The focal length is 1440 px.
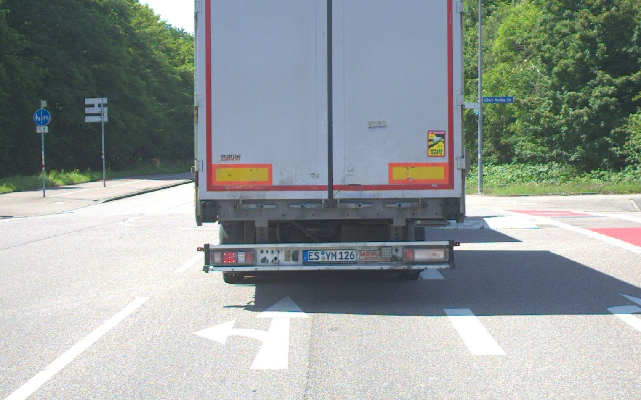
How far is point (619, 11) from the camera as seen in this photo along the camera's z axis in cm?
4927

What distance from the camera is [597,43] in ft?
161

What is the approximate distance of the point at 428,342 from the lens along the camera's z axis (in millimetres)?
11832

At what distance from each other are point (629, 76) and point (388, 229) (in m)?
36.1

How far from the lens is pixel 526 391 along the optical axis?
913 centimetres

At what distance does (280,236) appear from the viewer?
15594 mm

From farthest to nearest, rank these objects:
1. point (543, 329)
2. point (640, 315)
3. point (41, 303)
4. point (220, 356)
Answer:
point (41, 303)
point (640, 315)
point (543, 329)
point (220, 356)

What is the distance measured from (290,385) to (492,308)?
4.58 m

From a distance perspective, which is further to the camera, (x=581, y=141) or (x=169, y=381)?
(x=581, y=141)

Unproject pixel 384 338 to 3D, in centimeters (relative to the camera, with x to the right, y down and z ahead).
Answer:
(52, 112, 1175)

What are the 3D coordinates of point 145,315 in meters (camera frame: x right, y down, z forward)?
(-1.59, 1.05, 13.15)

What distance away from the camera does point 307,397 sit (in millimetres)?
8915

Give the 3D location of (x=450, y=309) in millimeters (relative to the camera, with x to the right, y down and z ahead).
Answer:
(1214, 1016, 13504)

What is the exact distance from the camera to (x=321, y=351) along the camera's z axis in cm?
1097

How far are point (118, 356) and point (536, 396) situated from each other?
3.32 m

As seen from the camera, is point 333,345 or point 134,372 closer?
point 134,372

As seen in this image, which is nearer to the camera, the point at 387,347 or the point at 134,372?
the point at 134,372

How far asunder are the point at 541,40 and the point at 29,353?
4288 centimetres

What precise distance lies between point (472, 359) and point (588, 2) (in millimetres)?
42088

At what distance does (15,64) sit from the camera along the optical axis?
3025 inches

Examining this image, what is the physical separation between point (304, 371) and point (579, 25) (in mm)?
42336

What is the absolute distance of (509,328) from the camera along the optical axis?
12536mm

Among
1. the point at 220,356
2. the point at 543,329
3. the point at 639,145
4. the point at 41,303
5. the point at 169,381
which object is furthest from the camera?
the point at 639,145
